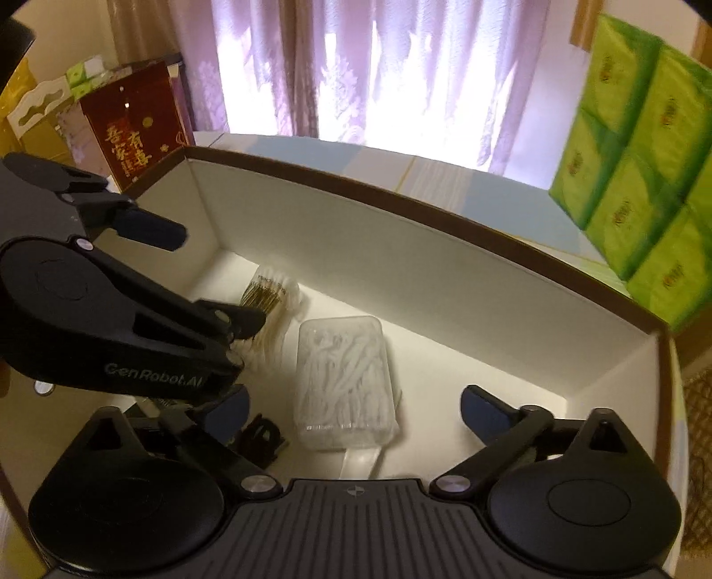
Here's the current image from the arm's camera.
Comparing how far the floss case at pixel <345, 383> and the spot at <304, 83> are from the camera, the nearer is the floss case at pixel <345, 383>.
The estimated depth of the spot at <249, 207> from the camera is 224 millimeters.
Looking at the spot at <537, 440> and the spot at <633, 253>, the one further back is the spot at <633, 253>.
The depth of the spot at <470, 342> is 223 millimeters.
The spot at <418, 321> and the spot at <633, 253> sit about 264 millimeters from each other.
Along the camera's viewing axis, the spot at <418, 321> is 234 millimeters out.
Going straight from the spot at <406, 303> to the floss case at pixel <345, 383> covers 69 millimeters.
